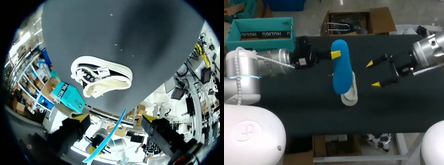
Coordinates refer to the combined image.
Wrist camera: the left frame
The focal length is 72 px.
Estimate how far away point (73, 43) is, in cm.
20.9
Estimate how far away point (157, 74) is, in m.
0.216
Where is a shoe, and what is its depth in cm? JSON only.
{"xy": [101, 80], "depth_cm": 20.8}
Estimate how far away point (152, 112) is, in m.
2.229
